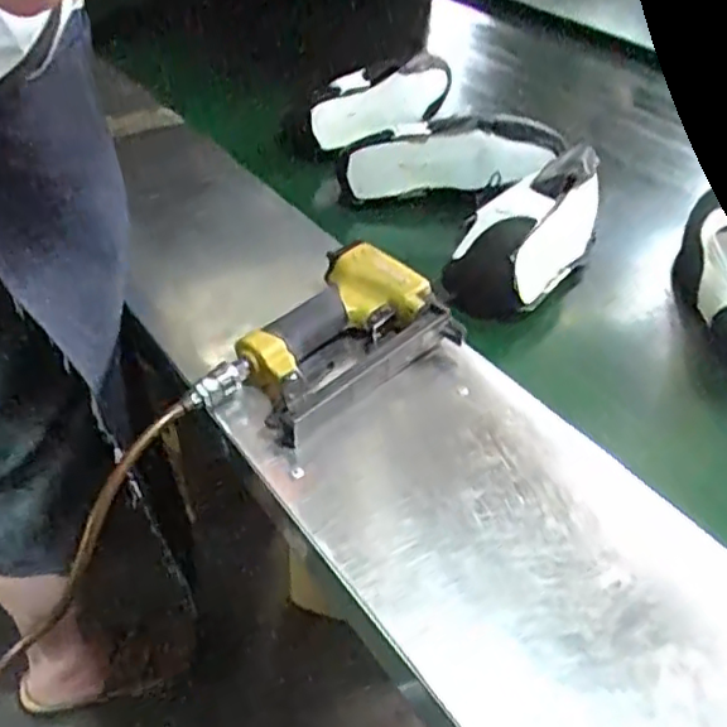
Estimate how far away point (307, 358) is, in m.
0.603
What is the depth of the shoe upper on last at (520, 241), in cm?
79.4
